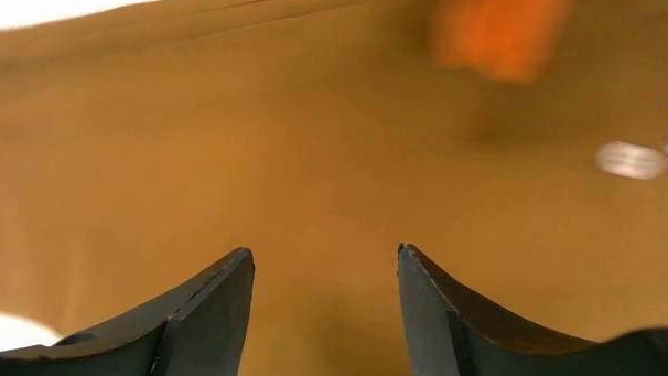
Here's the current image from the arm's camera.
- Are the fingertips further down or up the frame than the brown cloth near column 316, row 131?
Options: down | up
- down
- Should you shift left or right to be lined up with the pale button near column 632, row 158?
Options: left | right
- right
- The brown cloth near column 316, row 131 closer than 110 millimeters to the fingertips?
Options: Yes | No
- No
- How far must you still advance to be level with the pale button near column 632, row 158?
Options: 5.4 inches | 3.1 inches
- 3.1 inches
